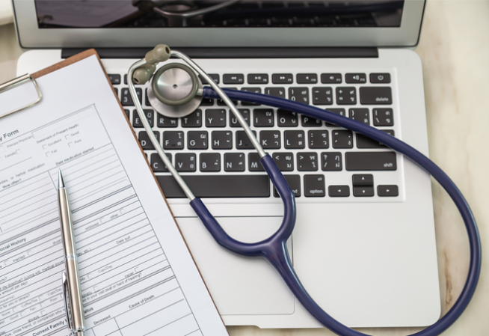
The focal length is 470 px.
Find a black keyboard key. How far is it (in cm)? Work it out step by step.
Location: (217, 186)
Opposite edges: (161, 186), (268, 186)
Span in pixels = 268 - 161 = 107 px
True span ≈ 8.3 cm
Depth = focal length * true span / span in pixels = 470 * 8.3 / 107 = 36.5 cm
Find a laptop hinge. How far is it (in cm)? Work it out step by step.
Location: (245, 52)
Opposite edges: (61, 52), (377, 52)
Span in pixels = 377 - 61 = 316 px
True span ≈ 26.2 cm
Depth = focal length * true span / span in pixels = 470 * 26.2 / 316 = 39.0 cm
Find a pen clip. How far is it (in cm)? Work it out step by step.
Location: (66, 299)
Opposite edges: (63, 272), (69, 329)
Span in pixels = sqrt((69 - 63)^2 + (329 - 272)^2) = 57 px
True span ≈ 4.1 cm
Depth = focal length * true span / span in pixels = 470 * 4.1 / 57 = 33.8 cm
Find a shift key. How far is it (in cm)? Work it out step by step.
Location: (370, 161)
Opposite edges: (345, 161), (395, 161)
Span in pixels = 395 - 345 = 50 px
True span ≈ 3.9 cm
Depth = focal length * true span / span in pixels = 470 * 3.9 / 50 = 36.7 cm
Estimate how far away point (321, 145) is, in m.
0.370
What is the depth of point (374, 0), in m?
0.366
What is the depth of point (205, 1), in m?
0.365
